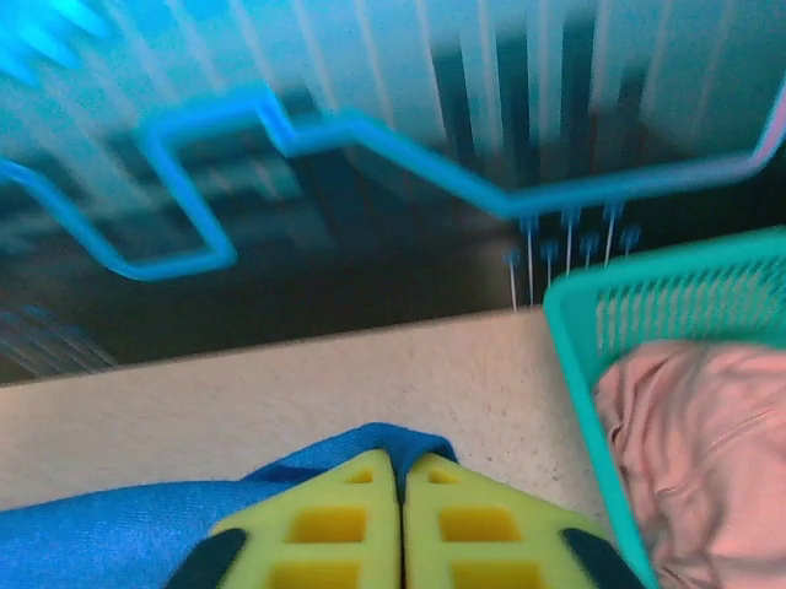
To centre the teal basket @ (577, 331) by trimming the frame, which side should I trim, left or right?
Options: left | right
left
Scanning the photo from its right edge to its left, does the centre come after or before the teal basket @ (577, 331)?
Options: after | before
after
